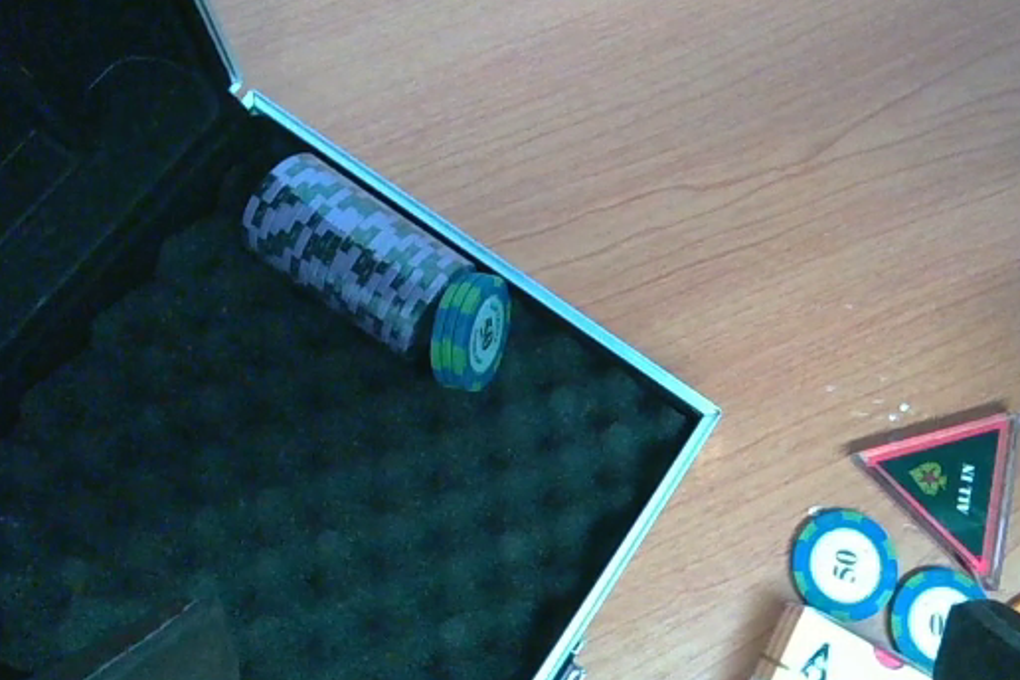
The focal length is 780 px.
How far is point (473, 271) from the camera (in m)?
0.264
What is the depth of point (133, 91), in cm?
25.0
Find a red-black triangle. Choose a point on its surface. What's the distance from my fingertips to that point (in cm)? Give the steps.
Where the fingertips would meet: pixel (585, 648), depth ≈ 9.5 cm
Red-black triangle: pixel (949, 475), depth ≈ 29.2 cm
Ahead = object depth - fingertip depth = 29.2 - 9.5 = 19.7 cm
Right of the fingertips ≈ 14.0 cm
Down from the fingertips ≈ 0.6 cm
Distance = sqrt(ahead^2 + right^2 + down^2) = sqrt(19.7^2 + 14.0^2 + 0.6^2) = 24.2 cm
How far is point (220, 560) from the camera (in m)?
0.253
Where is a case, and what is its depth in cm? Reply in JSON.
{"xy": [176, 429], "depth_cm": 26.1}
